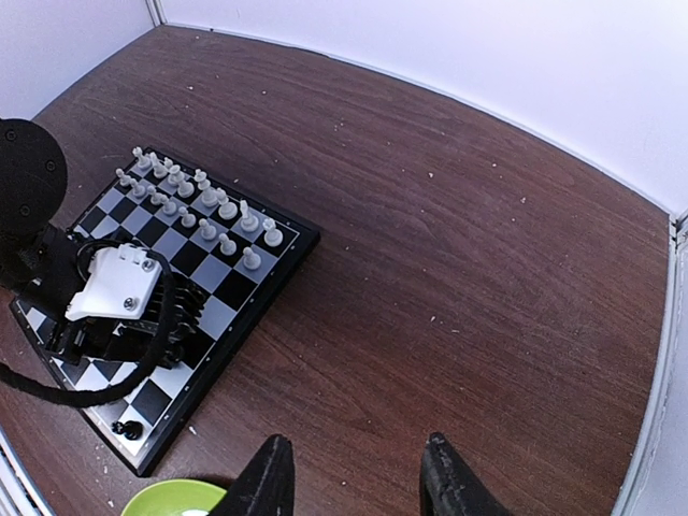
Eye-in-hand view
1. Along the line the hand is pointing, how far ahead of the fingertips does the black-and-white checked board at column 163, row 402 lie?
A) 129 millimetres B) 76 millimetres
A
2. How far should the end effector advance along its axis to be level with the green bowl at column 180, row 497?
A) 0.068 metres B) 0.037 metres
A
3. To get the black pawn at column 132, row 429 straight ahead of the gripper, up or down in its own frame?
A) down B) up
A
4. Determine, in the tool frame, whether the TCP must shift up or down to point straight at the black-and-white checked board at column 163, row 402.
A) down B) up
A
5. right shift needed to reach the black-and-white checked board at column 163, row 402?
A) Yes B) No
B
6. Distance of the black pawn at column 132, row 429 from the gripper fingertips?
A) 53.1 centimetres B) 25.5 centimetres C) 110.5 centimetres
B
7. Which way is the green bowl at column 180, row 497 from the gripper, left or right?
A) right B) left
B
